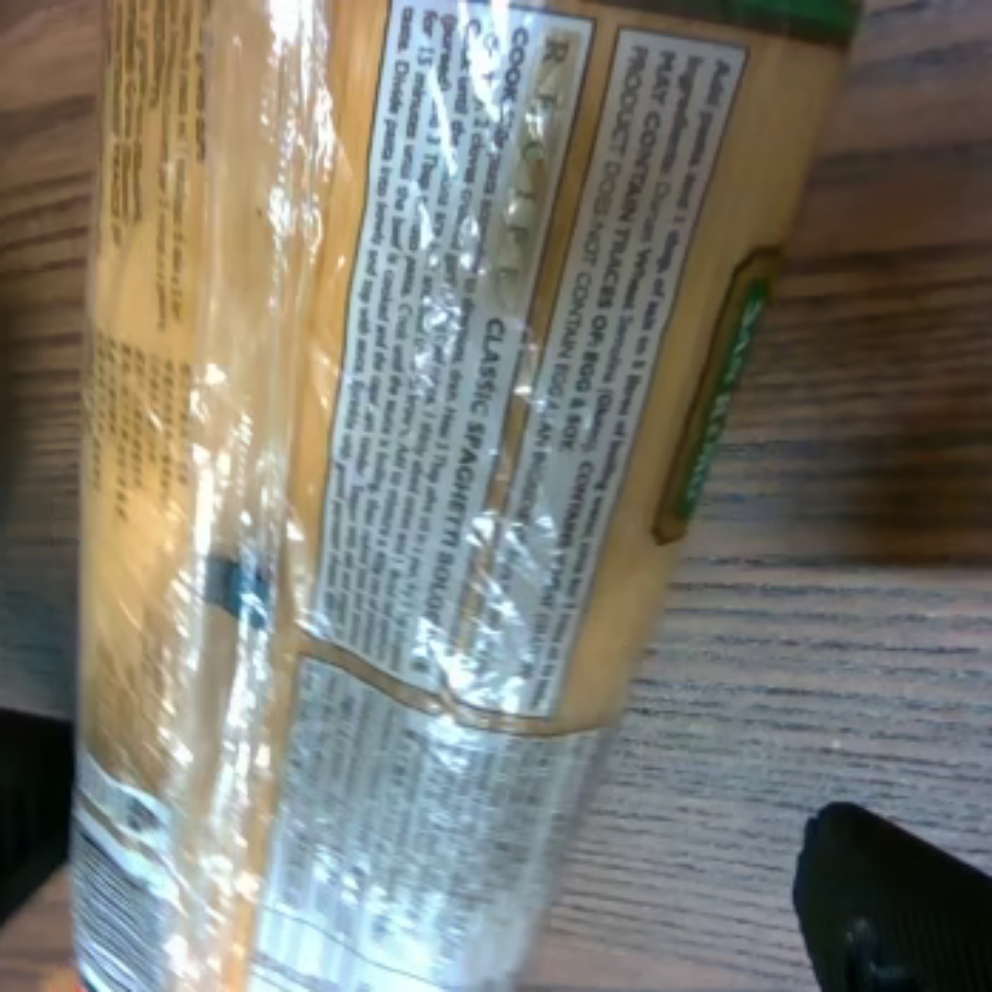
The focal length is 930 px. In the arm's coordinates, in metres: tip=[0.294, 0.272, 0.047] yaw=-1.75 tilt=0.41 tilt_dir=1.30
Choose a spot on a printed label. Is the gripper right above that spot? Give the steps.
Printed label: pixel (422, 311)
Going straight down, the gripper lands at: (505, 613)
Gap right in the picture ≈ 0.003 m
Gap up in the picture ≈ 0.053 m
Picture right, in the arm's axes = (cos(yaw), sin(yaw)) = (cos(-1.75), sin(-1.75)) = (-0.178, -0.984)
Picture up, in the arm's axes = (-sin(yaw), cos(yaw)) = (0.984, -0.178)
Move = gap right × picture right + gap up × picture up = 0.003 × (-0.178, -0.984) + 0.053 × (0.984, -0.178) = (0.052, -0.012) m
New position = tip + move = (0.294, 0.272) + (0.052, -0.012) = (0.346, 0.260) m
Distance to move = √(0.052² + (-0.012)²) = 0.053 m
Lined up (within 0.02 m)? 0.053 ≥ 0.02, so no
